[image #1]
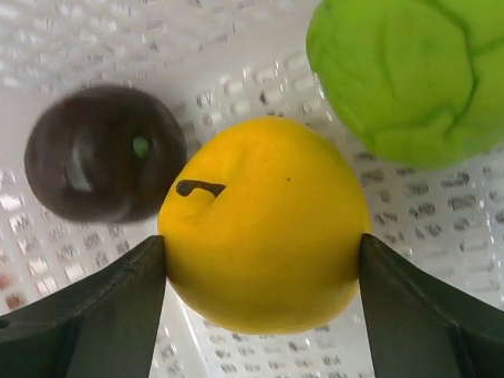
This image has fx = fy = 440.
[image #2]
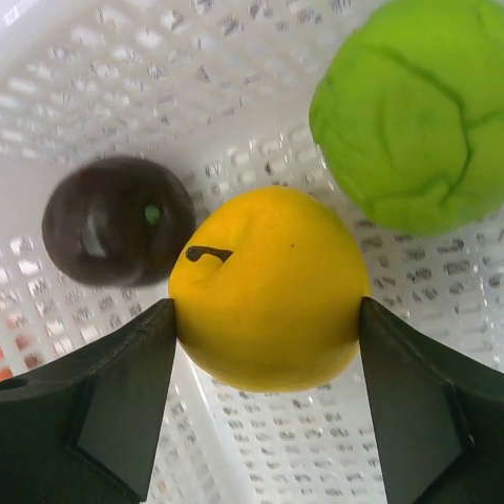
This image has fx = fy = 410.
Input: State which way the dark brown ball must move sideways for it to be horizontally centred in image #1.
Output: Right
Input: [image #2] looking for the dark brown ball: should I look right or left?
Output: Left
